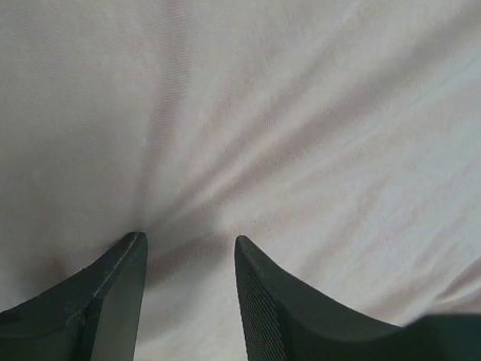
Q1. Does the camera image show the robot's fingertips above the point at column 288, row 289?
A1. Yes.

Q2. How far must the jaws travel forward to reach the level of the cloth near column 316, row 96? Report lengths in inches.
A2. The axial distance from the jaws to the cloth near column 316, row 96 is 1.6 in.

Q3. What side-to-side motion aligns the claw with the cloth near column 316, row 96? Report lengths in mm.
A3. Seen from the wrist camera, the cloth near column 316, row 96 is offset from the fingertips by 47 mm right.

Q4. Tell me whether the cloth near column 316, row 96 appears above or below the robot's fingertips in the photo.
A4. The cloth near column 316, row 96 appears above the robot's fingertips in the photo.

